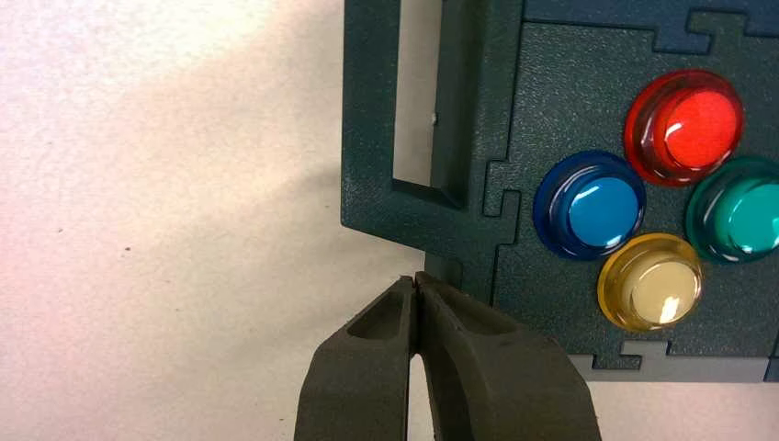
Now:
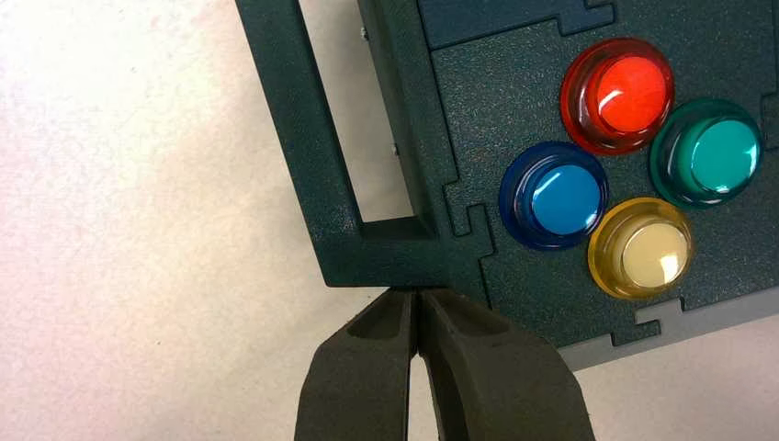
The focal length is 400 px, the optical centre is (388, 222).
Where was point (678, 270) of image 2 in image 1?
moved
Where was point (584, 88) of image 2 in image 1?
moved
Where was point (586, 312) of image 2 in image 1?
moved
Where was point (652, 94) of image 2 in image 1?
moved
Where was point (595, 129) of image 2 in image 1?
moved
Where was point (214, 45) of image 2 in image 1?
out of view
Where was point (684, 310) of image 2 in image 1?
moved
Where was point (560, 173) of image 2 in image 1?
moved
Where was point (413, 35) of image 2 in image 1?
moved
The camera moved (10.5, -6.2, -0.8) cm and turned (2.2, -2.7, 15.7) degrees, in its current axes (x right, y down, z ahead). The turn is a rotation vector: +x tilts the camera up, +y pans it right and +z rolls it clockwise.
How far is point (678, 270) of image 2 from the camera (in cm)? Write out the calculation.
In image 1: it moved, so can't triangulate
Depth ≈ 11.5 cm
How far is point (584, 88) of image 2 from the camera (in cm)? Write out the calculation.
In image 1: it moved, so can't triangulate
Depth ≈ 10.7 cm
